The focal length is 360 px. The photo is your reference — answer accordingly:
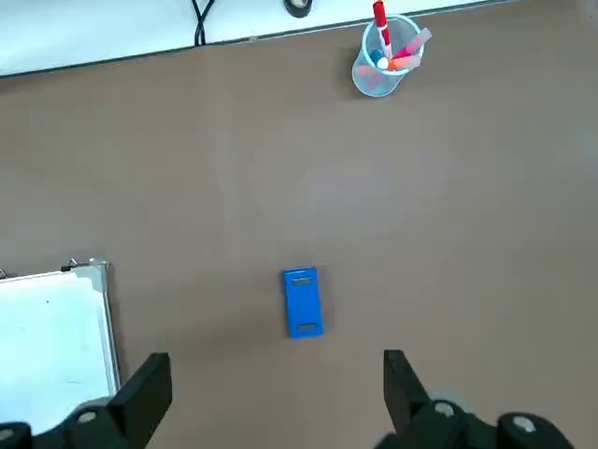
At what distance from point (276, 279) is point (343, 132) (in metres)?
0.27

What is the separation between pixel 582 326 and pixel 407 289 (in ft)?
1.01

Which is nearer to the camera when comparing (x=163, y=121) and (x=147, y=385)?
(x=147, y=385)

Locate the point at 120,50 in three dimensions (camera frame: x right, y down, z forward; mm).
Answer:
(-303, -296, 604)

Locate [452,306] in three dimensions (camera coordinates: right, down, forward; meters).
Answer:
(0.257, 0.135, 0.608)

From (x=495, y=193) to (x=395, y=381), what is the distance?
587 millimetres

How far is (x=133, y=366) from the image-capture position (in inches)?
23.47

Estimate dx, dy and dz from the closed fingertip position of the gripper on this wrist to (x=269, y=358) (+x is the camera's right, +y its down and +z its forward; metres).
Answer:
(-0.042, 0.166, 0.445)

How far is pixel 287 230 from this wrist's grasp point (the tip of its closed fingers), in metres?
0.45

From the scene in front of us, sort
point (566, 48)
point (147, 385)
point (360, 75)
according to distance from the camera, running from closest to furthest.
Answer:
1. point (147, 385)
2. point (360, 75)
3. point (566, 48)

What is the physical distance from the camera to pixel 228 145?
23.81 inches

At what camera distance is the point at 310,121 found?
1.996 feet

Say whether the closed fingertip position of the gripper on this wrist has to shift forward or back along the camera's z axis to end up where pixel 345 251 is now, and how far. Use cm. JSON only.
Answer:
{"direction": "forward", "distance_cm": 45.0}

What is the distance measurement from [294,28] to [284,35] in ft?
0.07

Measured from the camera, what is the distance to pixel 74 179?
1.965 ft

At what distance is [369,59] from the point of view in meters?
0.52

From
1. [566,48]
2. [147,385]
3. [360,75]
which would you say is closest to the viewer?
[147,385]

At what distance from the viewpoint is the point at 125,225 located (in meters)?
0.60

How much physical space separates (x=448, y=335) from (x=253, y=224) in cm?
37.6

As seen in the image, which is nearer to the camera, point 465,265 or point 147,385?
point 147,385

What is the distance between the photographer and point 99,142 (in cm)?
60.0

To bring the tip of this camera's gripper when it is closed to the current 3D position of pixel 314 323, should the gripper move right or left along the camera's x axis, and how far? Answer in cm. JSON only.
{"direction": "right", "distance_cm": 3.1}

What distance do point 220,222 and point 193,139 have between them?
0.474 ft

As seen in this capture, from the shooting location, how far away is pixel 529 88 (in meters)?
0.62

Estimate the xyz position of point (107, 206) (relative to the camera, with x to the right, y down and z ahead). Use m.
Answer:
(-0.320, -0.033, 0.599)

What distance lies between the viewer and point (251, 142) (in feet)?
1.99
